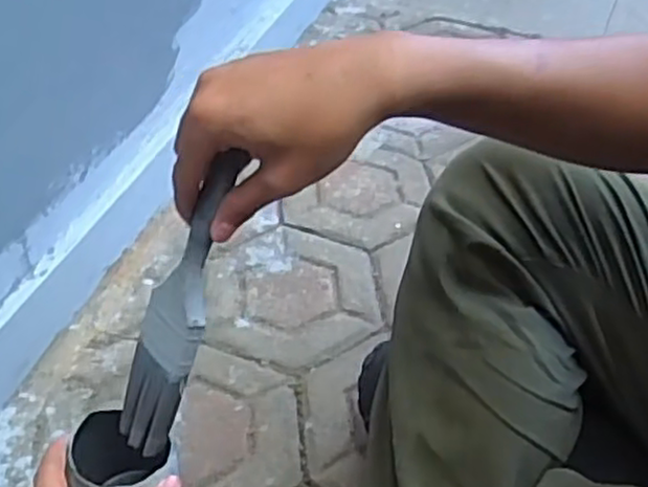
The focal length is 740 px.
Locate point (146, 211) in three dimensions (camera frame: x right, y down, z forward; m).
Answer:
(-0.217, -0.040, 0.891)

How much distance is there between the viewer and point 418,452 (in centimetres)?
51.5

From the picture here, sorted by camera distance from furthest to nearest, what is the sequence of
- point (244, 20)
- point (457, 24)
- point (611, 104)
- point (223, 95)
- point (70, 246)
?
point (457, 24) → point (244, 20) → point (70, 246) → point (611, 104) → point (223, 95)

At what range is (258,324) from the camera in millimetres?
784

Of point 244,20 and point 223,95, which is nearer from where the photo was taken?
point 223,95

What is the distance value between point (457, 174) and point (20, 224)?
411 mm

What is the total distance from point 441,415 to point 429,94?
0.776ft

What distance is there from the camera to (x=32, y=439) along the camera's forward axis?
0.69m

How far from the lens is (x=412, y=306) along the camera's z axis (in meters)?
0.58

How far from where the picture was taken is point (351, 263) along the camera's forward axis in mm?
857

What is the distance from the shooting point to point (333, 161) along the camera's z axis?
1.360 feet

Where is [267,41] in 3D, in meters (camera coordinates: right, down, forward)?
(-0.088, -0.313, 1.131)

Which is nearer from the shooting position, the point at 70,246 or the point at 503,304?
the point at 503,304

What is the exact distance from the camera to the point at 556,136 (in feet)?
1.50

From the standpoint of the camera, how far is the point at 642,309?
21.45 inches

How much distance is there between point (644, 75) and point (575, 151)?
0.06 m

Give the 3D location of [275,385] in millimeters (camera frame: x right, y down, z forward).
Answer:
(-48, 141, 732)

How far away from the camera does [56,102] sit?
71.2 cm

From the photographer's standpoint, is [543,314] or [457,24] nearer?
[543,314]

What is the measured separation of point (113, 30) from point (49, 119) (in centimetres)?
13.4

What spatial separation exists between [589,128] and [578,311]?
6.11 inches

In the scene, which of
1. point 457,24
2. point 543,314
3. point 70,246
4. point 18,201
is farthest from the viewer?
point 457,24

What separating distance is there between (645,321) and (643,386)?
0.05 meters
